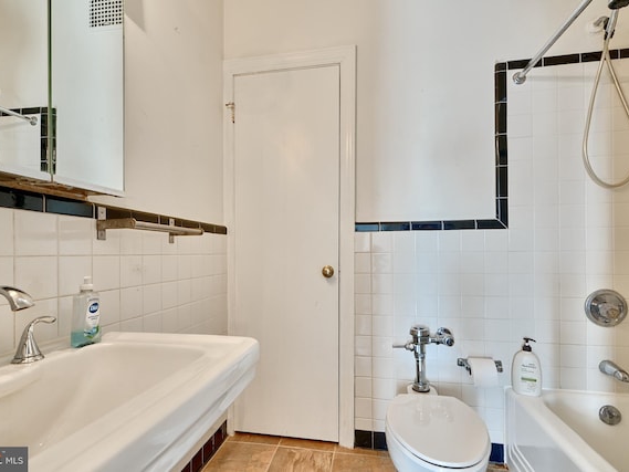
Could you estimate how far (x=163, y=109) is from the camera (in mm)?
1341

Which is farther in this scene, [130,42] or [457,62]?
[457,62]

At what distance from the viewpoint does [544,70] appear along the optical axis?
63.2 inches

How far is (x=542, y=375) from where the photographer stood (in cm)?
157

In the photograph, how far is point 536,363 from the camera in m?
1.50

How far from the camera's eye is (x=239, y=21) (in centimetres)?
186

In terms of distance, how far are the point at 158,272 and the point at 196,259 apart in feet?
0.90

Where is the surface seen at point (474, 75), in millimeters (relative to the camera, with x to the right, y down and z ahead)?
(776, -778, 1653)

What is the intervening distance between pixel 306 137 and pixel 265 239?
58cm

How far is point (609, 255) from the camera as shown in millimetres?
1532

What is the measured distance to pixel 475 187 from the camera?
64.8 inches

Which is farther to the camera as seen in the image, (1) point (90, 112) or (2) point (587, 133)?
(2) point (587, 133)

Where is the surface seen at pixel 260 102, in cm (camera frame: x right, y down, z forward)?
(-30, -73, 183)

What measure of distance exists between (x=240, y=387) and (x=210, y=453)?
1.14 m

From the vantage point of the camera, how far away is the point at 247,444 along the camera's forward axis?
67.8 inches

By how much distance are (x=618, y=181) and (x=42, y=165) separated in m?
2.14

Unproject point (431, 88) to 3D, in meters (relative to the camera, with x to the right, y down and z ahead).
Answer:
(0.58, -0.73, 1.68)

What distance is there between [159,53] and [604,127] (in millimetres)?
1947

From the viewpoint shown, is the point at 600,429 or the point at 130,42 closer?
the point at 130,42

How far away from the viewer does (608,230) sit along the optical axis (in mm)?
1534

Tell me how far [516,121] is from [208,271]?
1.65 metres
